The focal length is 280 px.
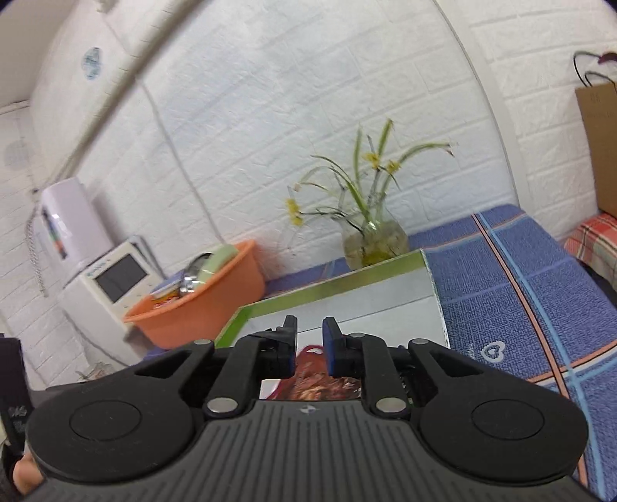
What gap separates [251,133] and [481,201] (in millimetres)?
479

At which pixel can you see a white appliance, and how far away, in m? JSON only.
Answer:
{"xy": [112, 280], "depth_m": 0.675}

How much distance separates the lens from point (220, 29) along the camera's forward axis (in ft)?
1.509

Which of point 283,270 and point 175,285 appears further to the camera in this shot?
point 283,270

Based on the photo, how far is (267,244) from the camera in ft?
2.173

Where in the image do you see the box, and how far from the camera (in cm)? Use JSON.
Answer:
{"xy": [329, 284], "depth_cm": 37.0}

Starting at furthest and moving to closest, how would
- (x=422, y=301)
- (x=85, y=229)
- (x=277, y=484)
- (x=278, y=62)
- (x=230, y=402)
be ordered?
1. (x=85, y=229)
2. (x=278, y=62)
3. (x=422, y=301)
4. (x=230, y=402)
5. (x=277, y=484)

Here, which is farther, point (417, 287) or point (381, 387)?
point (417, 287)

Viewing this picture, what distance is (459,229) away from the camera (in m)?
0.466

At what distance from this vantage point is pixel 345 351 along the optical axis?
0.309ft

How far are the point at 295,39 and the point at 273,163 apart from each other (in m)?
0.262

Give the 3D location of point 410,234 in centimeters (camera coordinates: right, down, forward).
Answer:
(20.2, -3.2, 55.1)

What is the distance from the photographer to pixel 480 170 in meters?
0.453

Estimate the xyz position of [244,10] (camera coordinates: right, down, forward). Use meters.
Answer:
(-0.135, -0.497, 0.429)

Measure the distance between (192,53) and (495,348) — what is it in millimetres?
749

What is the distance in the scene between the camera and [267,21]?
43.3cm

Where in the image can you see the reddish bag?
(314,377)

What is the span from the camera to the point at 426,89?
1.383 ft

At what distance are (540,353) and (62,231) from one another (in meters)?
1.026

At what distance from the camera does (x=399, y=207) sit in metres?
0.534
